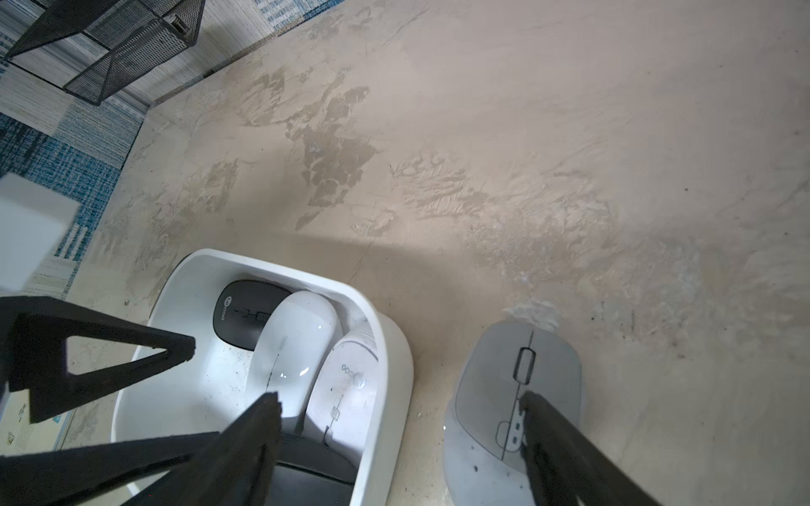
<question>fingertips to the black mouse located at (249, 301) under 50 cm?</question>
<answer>Yes</answer>
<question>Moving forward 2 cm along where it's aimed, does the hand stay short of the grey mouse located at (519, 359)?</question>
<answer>Yes</answer>
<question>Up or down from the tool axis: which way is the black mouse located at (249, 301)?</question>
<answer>Down</answer>
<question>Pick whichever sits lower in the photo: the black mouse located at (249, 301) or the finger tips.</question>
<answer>The finger tips</answer>
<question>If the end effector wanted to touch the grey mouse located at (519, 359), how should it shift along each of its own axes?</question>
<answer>Right by 64 mm, down by 31 mm and forward by 52 mm</answer>
